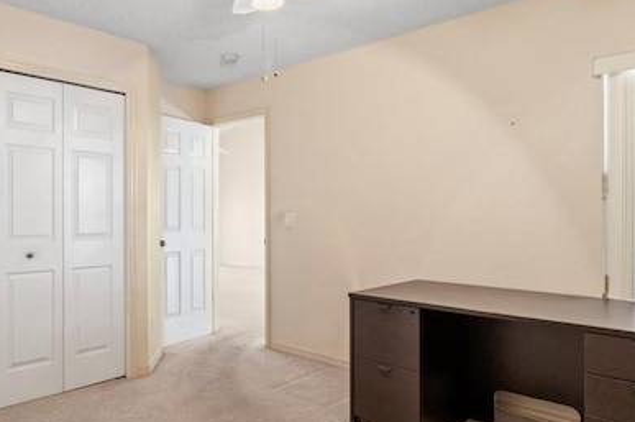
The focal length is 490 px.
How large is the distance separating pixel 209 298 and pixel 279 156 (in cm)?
159

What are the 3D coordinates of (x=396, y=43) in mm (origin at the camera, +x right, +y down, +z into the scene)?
(525, -1147, 3521)

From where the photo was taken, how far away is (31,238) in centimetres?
294

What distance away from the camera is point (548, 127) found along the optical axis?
9.56 ft

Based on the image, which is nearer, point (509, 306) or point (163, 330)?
point (509, 306)

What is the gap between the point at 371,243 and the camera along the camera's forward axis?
3643 millimetres

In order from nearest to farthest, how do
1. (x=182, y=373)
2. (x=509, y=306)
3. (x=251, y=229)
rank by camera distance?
(x=509, y=306), (x=182, y=373), (x=251, y=229)

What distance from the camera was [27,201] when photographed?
2.92 m

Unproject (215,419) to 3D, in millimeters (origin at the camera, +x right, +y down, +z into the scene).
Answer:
(-580, 1179, 2710)

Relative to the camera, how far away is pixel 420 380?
8.03 ft

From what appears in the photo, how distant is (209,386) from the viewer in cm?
324

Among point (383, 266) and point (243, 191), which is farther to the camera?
point (243, 191)

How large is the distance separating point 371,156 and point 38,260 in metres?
2.35

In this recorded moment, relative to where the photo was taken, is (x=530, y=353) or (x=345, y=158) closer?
(x=530, y=353)

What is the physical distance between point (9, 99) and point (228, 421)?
7.55 ft

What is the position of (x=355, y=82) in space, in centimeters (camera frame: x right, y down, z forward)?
(26, -94, 373)

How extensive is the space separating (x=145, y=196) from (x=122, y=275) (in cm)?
59

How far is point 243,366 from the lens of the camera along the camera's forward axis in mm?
3683

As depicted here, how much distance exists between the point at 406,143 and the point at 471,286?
1049 millimetres

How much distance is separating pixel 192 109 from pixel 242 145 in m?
5.36

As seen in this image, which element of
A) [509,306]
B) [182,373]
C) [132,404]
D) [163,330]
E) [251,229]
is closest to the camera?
[509,306]

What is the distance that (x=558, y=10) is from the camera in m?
2.89

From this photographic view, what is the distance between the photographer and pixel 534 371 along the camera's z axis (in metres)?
2.70
